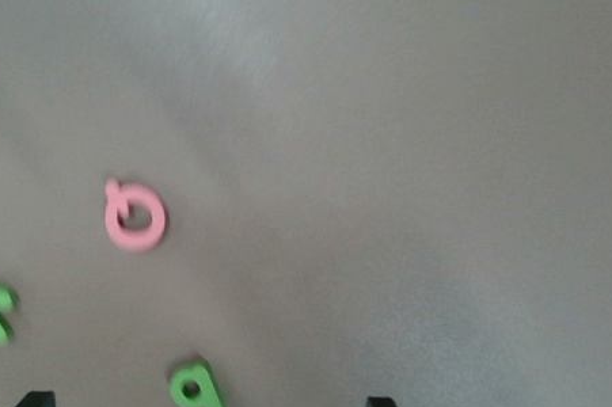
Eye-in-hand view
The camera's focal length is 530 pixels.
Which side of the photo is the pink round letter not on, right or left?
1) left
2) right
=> 2)
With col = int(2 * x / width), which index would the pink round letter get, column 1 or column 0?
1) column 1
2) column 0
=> 2)
